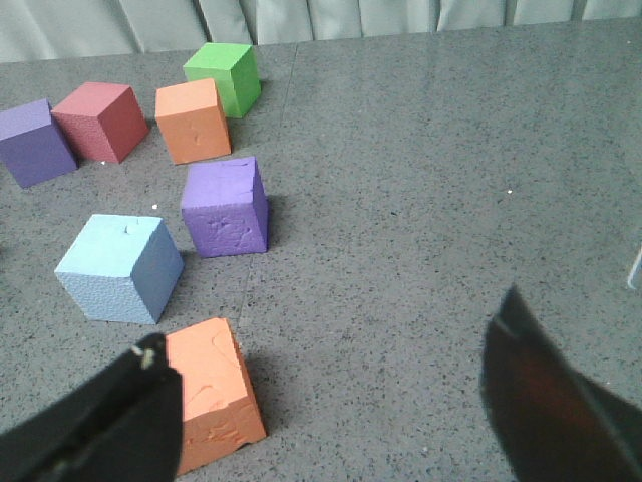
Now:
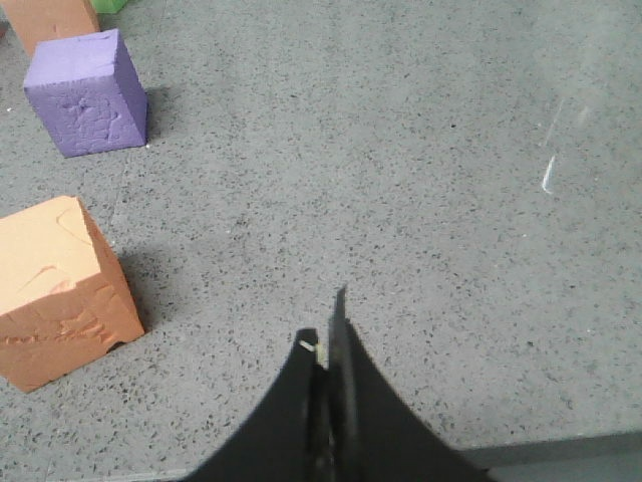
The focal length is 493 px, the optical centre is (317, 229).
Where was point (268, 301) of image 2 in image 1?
[370, 420]
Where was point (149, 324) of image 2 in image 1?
[270, 428]
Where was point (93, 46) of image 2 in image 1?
[235, 172]
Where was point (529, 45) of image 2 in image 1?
[619, 178]
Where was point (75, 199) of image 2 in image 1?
[225, 322]
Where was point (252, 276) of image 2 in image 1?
[356, 393]
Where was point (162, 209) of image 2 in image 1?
[280, 316]
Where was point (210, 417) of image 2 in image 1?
out of view
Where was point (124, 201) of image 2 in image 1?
[249, 305]
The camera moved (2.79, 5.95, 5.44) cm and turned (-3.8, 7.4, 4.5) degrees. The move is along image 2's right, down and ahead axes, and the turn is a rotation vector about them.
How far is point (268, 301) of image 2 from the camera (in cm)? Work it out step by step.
Same point in image 1: (370, 420)
Lens distortion: small
Corrected for the turn = (370, 420) rotated by (3.8, -7.4, -4.5) degrees = (319, 380)
Parallax in y = 380 − 301 = 79 px
Pixels from centre = 380 − 229 = 151 px
Depth = (focal length × move down − pixels from centre × move ahead) / parallax = (493 × 5.95 − 151 × 5.44) / 79 = (2933.35 − 821.44) / 79 = 2111.91 / 79 = 26.7 cm
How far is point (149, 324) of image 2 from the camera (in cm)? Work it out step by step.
Same point in image 1: (270, 428)
Lens distortion: small
Corrected for the turn = (270, 428) rotated by (3.8, -7.4, -4.5) degrees = (221, 400)
Parallax in y = 400 − 324 = 76 px
Pixels from centre = 400 − 229 = 171 px
Depth = (focal length × move down − pixels from centre × move ahead) / parallax = (493 × 5.95 − 171 × 5.44) / 76 = (2933.35 − 930.24) / 76 = 2003.11 / 76 = 26.4 cm
